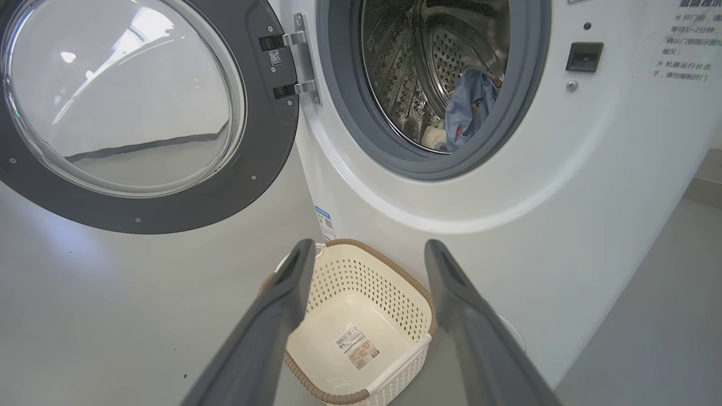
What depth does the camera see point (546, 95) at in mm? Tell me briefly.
It's 237 millimeters away.
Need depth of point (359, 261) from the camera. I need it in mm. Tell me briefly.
561 millimeters from the camera.
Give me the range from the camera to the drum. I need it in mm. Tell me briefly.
566 millimeters or so.
